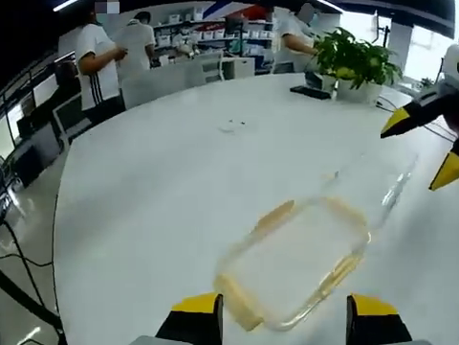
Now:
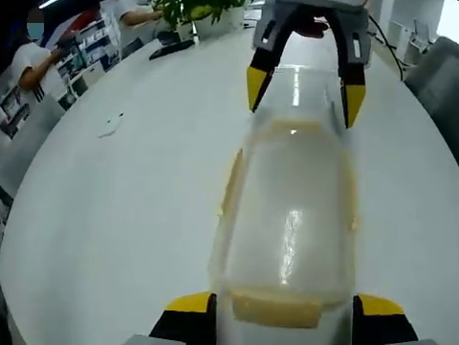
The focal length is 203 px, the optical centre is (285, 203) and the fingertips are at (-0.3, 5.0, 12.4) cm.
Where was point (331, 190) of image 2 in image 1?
[331, 262]
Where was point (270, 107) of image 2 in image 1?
[341, 183]
